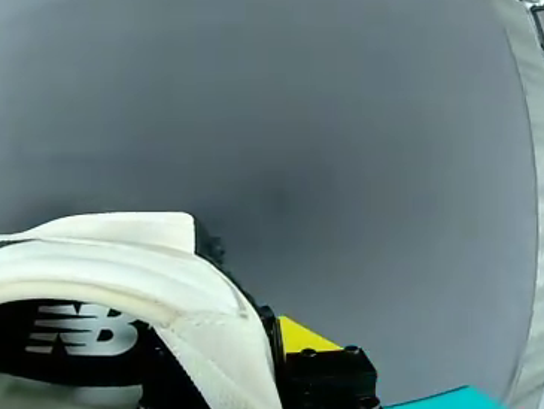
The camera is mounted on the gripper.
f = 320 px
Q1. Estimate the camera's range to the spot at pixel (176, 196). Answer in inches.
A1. Maybe 11.8 in.

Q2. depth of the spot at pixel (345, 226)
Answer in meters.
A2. It's about 0.312 m away.

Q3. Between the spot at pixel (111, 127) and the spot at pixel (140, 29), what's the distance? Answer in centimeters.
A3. About 12.7 cm, straight-line.

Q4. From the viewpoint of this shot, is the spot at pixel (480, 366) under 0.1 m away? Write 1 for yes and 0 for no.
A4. 0

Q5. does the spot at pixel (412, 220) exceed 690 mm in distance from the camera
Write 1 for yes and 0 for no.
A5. 0

